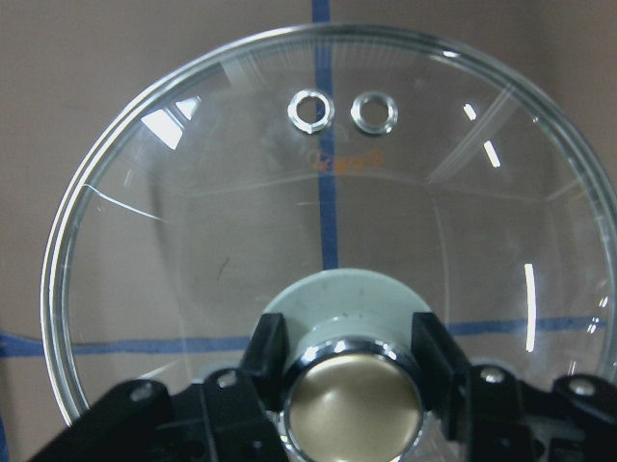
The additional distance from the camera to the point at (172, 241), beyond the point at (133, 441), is 0.190 meters.
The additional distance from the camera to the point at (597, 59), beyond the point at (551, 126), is 0.080 meters.
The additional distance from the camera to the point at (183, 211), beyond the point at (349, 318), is 0.135 meters.
